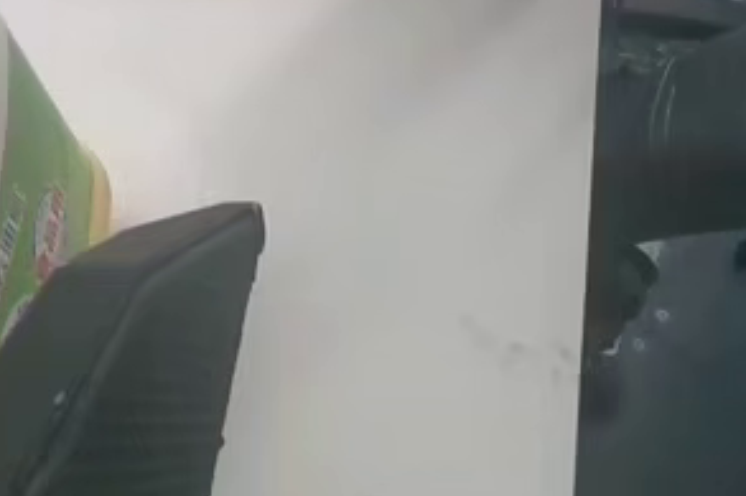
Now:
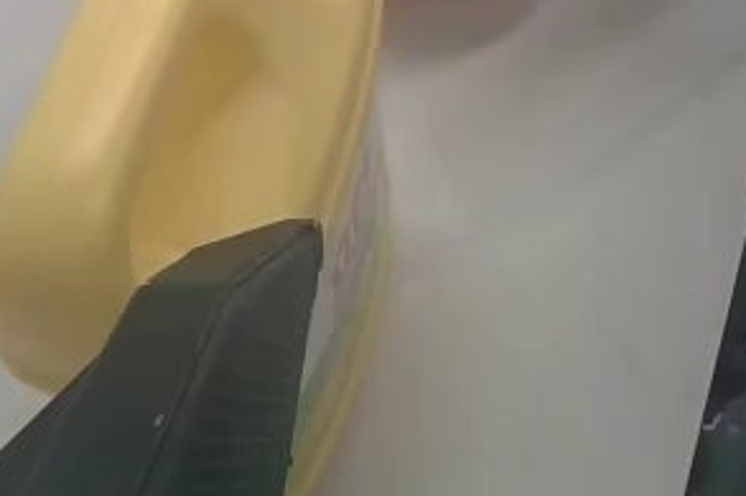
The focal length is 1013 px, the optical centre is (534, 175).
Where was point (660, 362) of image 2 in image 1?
[514, 328]
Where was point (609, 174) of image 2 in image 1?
[406, 98]
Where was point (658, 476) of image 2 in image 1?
[538, 478]
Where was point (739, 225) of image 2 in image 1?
[584, 130]
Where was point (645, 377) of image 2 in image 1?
[498, 353]
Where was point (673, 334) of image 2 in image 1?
[524, 288]
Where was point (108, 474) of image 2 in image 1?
on the gripper
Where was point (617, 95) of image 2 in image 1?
out of view
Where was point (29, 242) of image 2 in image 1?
out of view
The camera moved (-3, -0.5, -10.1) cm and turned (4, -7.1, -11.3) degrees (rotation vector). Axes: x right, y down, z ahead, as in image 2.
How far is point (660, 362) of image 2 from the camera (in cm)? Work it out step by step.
Same point in image 1: (514, 328)
Lens distortion: small
Corrected for the turn = (514, 328) rotated by (-4, 7.1, 11.3) degrees = (602, 407)
Shift in x = 602 − 660 = -58 px
Pixels from centre = 602 − 534 = 68 px
Depth = (focal length × move right − pixels from centre × move ahead) / shift = (1013 × (-3) − 68 × (-10.1)) / (-58) = (-3039 − (-686.8)) / (-58) = -2352.2 / (-58) = 40.6 cm
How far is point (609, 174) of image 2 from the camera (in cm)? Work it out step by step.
Same point in image 1: (406, 98)
Lens distortion: small
Corrected for the turn = (406, 98) rotated by (-4, 7.1, 11.3) degrees = (542, 158)
Shift in x = 542 − 609 = -67 px
Pixels from centre = 542 − 534 = 8 px
Depth = (focal length × move right − pixels from centre × move ahead) / shift = (1013 × (-3) − 8 × (-10.1)) / (-67) = (-3039 − (-80.8)) / (-67) = -2958.2 / (-67) = 44.2 cm
